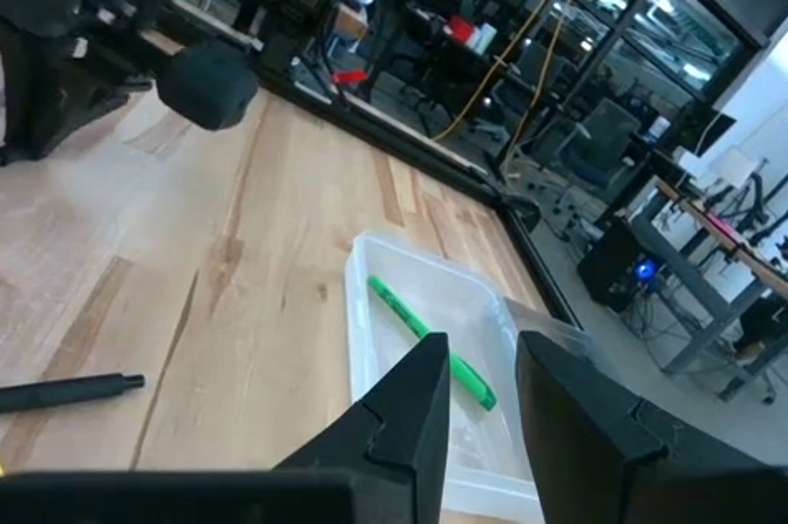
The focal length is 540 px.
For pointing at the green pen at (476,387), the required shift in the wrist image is down.
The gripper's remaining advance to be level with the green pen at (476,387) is 23 cm.
